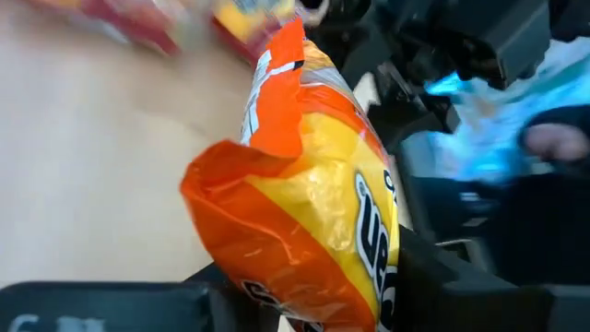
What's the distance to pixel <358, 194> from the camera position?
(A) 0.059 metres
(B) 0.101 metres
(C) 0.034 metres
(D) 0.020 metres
A
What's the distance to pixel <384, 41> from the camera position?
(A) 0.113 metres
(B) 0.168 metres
B
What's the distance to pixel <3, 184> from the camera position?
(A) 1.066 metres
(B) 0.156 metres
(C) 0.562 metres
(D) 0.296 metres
B
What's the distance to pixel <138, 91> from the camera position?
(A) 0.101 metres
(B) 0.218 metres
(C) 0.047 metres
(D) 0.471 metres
B
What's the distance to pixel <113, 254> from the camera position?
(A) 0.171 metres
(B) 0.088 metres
A
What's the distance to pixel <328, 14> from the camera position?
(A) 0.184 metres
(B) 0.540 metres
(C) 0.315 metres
A
